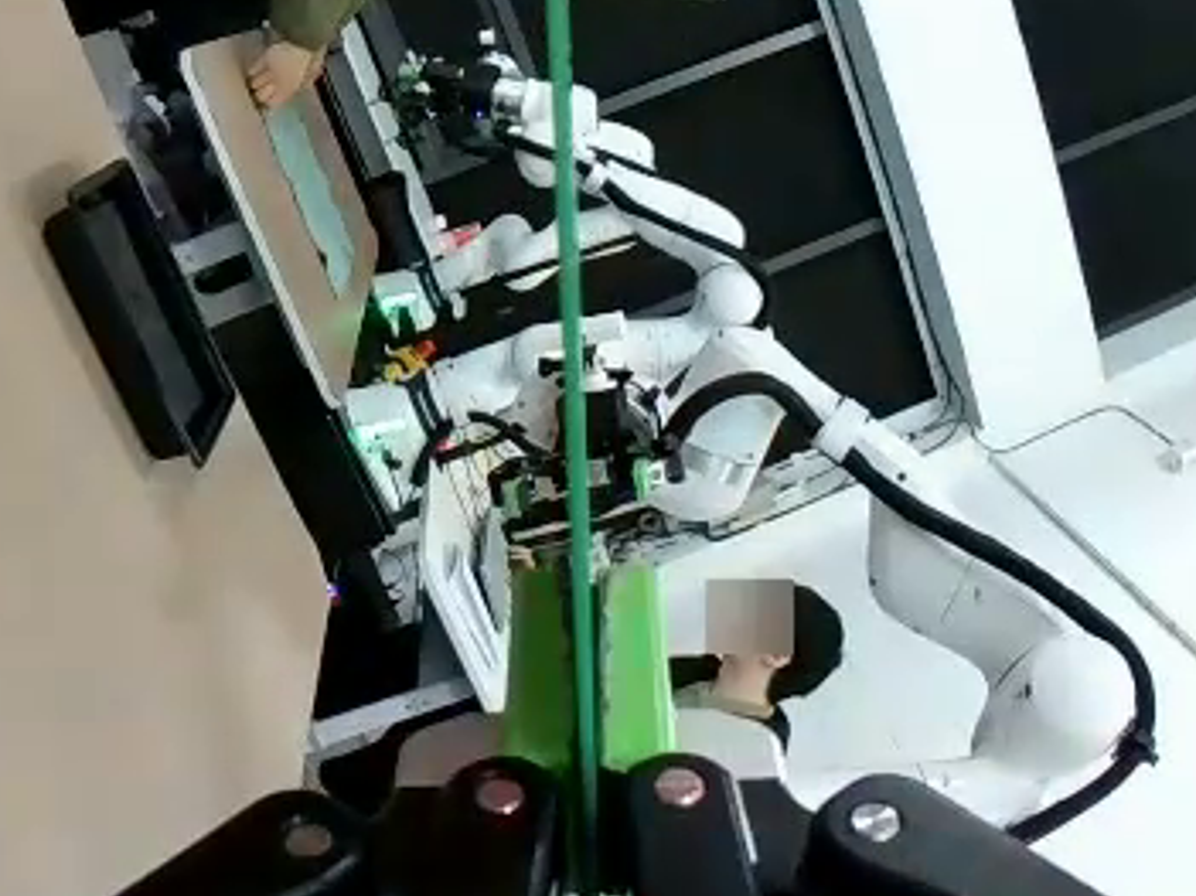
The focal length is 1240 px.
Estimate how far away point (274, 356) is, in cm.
205.2
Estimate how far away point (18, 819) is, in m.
0.42
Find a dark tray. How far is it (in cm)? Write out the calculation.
Location: (110, 253)
Opposite edges: (78, 183), (207, 458)
Apparent size = sqrt((207 - 78)**2 + (458 - 183)**2) = 304 px
Actual size ~ 18.8 cm
Distance = focal length * actual size / apparent size = 1240 * 18.8 / 304 = 76.7 cm
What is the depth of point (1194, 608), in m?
3.69
